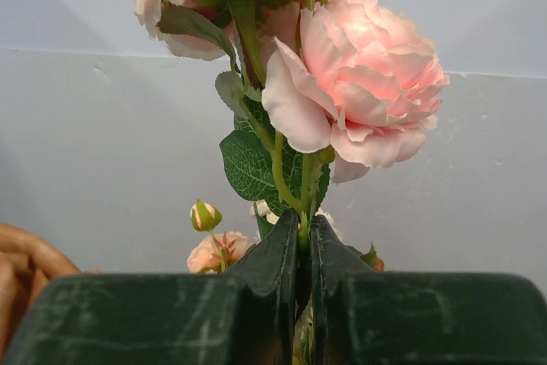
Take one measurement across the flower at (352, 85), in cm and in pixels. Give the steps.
Physical size ≈ 5.2 cm
Opposite edges: (292, 146), (413, 25)
Size in the image = sqrt((413 - 292)^2 + (146 - 25)^2) = 171 px
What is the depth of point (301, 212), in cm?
12.5
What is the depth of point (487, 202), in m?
0.446
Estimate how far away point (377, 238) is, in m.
0.507
